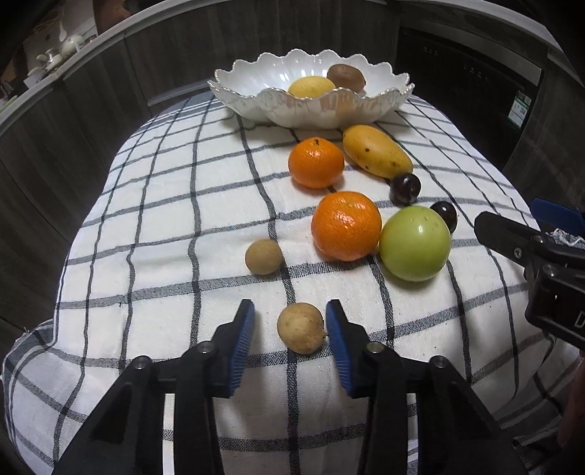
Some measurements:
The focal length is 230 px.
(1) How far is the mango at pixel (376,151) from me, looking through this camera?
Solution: ~0.173m
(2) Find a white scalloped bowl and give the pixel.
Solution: (311,109)
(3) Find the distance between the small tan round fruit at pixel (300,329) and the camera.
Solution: ~0.101m
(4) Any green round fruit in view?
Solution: yep
